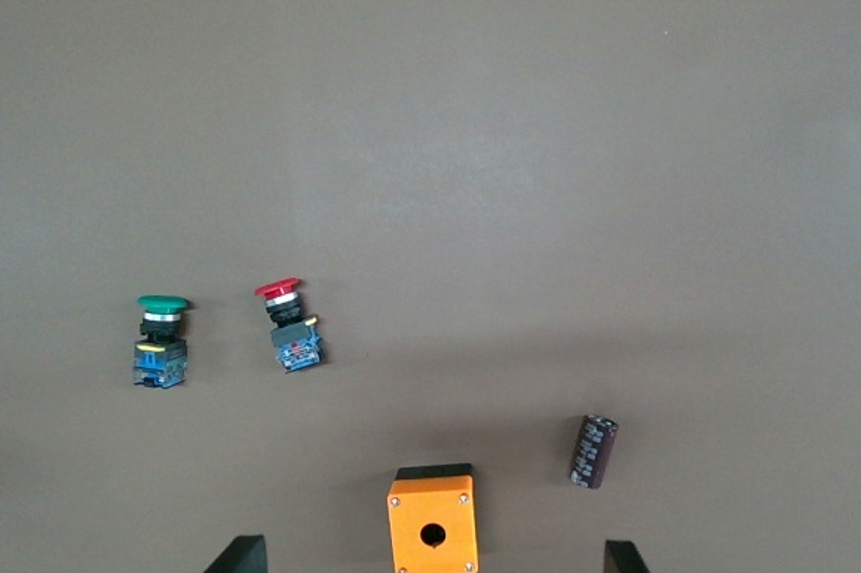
Q: Would you be wrong to say the red cap located at (282, 287) is in neither the centre nor the right of the picture? Return JSON.
A: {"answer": "no"}
Q: In the camera image, if the gripper moves a little to the left, is it moving toward or away from the red cap located at (282, 287)? Return JSON.
A: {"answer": "toward"}
